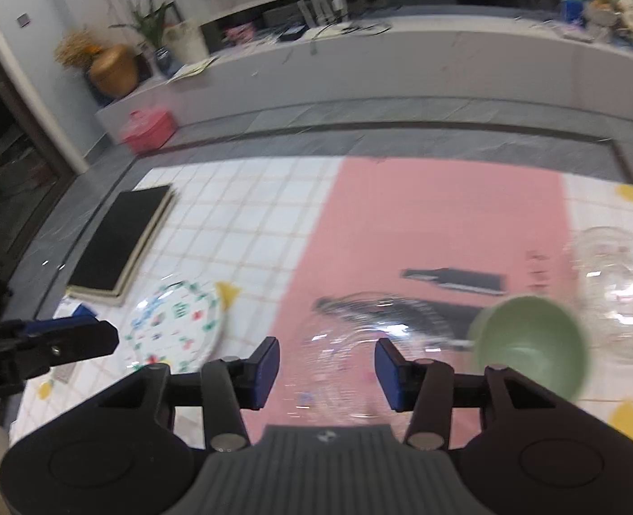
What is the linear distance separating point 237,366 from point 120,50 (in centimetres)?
222.5

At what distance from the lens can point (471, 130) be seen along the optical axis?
1.038m

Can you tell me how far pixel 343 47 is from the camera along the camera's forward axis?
1.151 meters

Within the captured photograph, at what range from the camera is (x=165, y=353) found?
33.6 cm

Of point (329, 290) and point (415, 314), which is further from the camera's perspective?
point (329, 290)

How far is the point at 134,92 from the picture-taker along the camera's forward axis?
1.650 m

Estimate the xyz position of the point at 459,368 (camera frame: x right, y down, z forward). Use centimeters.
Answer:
(11.7, 9.1, 24.9)

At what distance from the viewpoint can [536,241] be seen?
0.293 metres

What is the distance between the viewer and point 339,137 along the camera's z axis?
3.948ft

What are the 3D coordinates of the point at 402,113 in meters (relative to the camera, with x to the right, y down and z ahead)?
(0.330, -0.560, 1.197)

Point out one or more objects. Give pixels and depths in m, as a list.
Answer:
- patterned round plate [176, 326]: 0.354 m
- pink mat [423, 241]: 0.335 m

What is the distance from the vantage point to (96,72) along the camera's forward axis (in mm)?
1479

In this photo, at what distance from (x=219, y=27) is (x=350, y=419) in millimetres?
1880

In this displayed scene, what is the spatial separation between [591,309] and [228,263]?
0.397 m

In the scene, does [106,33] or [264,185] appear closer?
[264,185]

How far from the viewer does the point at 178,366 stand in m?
0.321

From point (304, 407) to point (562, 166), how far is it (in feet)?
3.467

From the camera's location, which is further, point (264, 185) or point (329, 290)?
point (264, 185)
